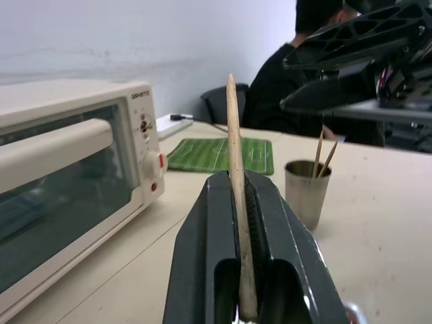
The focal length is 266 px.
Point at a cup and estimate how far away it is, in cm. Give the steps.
Location: (307, 193)
Edge pixels: (285, 188), (324, 198)
Span in the image = sqrt((324 - 285)^2 + (198 - 188)^2) = 40 px
True span ≈ 5.3 cm
Distance from the camera = focal length * true span / span in the image = 266 * 5.3 / 40 = 35.2 cm
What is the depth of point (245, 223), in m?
0.074
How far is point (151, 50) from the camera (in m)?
0.769
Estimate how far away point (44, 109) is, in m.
0.226
